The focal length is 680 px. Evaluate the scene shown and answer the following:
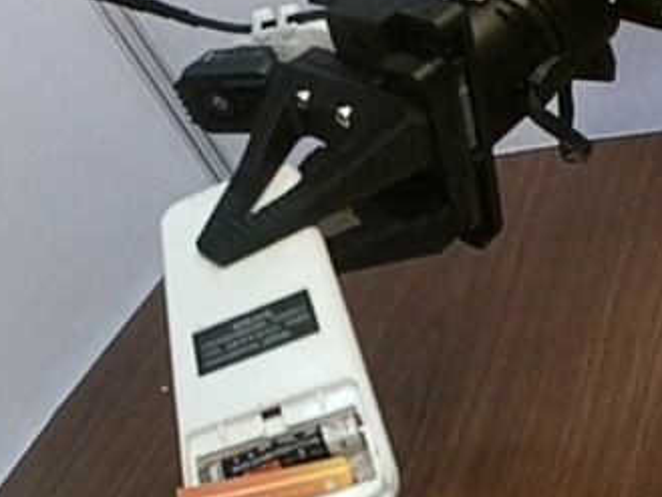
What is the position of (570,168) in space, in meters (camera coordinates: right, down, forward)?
(0.222, -0.078, 0.604)

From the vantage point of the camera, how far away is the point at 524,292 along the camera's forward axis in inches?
19.67

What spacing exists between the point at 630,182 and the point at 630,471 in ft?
0.960

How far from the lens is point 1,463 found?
0.647 meters

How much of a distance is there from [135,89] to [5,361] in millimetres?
403

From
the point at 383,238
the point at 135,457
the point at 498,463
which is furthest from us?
the point at 135,457

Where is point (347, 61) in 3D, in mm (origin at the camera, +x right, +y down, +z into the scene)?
(6, -64, 227)

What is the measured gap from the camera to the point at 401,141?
20.3cm

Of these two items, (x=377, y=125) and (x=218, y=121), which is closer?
(x=377, y=125)

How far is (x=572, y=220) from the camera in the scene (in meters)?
0.543

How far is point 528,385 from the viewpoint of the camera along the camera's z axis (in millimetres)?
423

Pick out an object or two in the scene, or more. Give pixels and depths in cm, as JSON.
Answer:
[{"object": "orange battery", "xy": [268, 487], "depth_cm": 15.3}, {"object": "remote", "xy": [264, 367], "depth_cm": 17.9}]

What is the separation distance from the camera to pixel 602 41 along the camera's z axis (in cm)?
25.7

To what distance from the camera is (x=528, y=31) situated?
9.17 inches

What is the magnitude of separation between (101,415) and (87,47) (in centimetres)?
47.8

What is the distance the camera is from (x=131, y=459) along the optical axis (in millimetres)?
552

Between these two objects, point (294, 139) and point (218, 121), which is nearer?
point (294, 139)
